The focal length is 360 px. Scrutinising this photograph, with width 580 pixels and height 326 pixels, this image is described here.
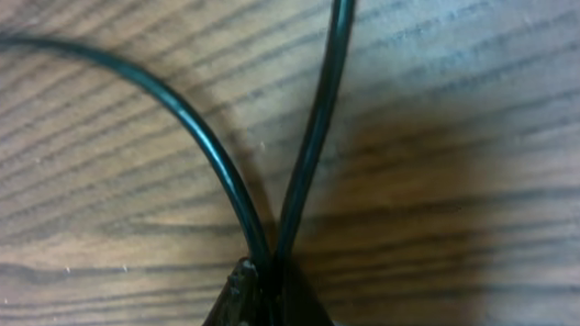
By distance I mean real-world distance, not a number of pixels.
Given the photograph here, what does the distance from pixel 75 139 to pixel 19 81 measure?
29mm

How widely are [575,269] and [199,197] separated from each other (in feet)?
0.301

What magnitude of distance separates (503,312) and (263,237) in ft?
0.194

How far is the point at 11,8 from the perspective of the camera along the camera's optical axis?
0.110 meters

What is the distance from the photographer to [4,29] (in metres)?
0.112

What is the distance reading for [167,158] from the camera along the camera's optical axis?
0.336 feet

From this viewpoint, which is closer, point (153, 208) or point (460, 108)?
point (460, 108)

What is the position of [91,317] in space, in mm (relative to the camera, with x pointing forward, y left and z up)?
(118, 66, -51)

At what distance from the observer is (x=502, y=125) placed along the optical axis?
0.262ft

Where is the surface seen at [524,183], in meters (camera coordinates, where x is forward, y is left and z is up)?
(0.080, -0.052, -0.005)

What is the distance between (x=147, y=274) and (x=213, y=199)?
1.35 inches

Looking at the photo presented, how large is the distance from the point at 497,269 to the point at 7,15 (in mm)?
160

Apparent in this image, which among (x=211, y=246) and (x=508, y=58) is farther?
(x=211, y=246)

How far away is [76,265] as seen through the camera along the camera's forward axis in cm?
11.6

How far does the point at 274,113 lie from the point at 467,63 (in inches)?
1.84

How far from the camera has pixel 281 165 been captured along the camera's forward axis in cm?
9.4

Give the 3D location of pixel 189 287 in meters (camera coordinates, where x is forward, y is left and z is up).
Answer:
(0.106, 0.030, -0.037)

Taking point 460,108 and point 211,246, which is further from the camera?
point 211,246

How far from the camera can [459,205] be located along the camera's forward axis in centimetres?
8.4

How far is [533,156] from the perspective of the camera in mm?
79

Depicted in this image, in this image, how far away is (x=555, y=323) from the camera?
0.083 meters
